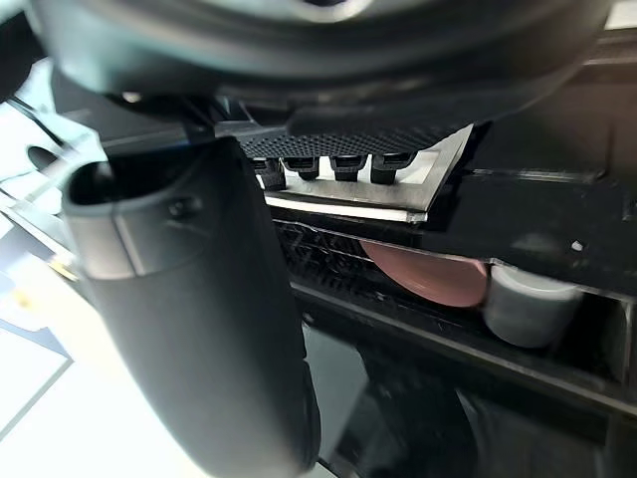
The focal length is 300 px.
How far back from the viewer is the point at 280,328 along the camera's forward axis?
6.8 cm

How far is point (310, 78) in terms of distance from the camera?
0.046 m

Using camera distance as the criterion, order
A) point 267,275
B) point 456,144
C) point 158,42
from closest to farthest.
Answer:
1. point 158,42
2. point 267,275
3. point 456,144

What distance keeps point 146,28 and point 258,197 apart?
0.106 ft

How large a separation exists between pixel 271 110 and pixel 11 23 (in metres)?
0.121

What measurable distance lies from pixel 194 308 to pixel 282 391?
3.2cm

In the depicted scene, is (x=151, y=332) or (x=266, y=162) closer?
(x=151, y=332)

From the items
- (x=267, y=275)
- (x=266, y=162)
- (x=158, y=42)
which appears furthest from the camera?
(x=266, y=162)

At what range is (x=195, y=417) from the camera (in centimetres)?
6.6

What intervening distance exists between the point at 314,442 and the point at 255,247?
6.3 cm

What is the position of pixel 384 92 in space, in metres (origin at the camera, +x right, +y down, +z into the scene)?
(0.010, -0.024, 0.049)

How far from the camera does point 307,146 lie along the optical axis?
0.082 m

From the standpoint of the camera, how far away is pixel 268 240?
0.217 ft

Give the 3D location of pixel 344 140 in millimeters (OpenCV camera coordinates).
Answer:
(6, -28, 82)

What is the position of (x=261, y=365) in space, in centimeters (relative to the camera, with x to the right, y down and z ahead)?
(-1.3, 2.6, 6.5)

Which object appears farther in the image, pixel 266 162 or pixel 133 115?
pixel 266 162

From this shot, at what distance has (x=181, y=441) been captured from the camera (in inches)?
2.70

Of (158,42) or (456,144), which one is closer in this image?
(158,42)

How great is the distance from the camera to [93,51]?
0.044 m

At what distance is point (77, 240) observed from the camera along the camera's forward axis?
4.8cm

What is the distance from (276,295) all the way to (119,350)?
31 mm

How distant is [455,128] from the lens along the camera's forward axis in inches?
2.52
